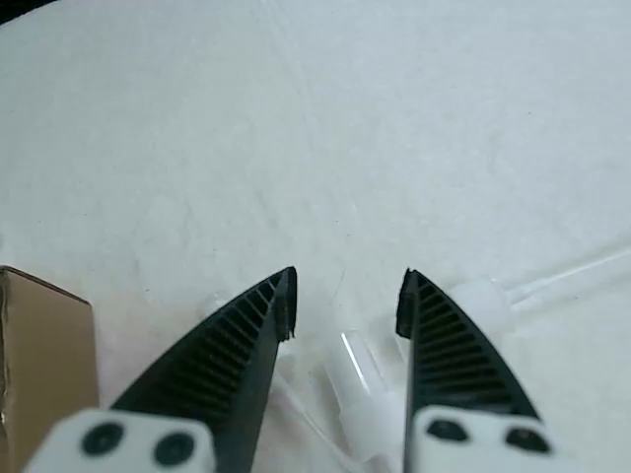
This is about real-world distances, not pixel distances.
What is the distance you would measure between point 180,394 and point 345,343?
0.10m

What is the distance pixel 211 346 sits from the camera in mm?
104

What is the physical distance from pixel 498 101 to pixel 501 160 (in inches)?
1.45

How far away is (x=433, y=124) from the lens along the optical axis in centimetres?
23.3

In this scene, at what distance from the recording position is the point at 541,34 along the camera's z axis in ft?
0.81

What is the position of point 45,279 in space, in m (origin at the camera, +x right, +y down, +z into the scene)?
(-0.134, 0.025, 0.228)

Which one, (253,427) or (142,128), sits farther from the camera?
(142,128)

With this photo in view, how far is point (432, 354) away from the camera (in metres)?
0.11

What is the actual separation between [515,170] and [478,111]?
39mm

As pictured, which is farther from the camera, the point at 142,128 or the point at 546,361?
the point at 142,128

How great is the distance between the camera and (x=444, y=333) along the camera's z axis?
0.376 feet

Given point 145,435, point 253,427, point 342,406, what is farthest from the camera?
point 342,406

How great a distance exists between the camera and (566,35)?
0.807 feet

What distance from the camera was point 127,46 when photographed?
0.30 m

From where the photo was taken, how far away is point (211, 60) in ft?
0.92

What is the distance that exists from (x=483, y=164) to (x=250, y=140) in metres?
0.12

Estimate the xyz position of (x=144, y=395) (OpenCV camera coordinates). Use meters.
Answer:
(-0.032, 0.032, 0.088)

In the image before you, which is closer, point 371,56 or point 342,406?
point 342,406

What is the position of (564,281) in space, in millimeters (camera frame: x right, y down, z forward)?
(105, 21, 186)

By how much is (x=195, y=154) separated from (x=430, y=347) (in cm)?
18.1

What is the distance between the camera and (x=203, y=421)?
8.4 centimetres

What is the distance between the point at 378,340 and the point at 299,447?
0.05 meters

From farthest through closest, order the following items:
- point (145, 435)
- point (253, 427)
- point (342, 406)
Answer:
point (342, 406) → point (253, 427) → point (145, 435)
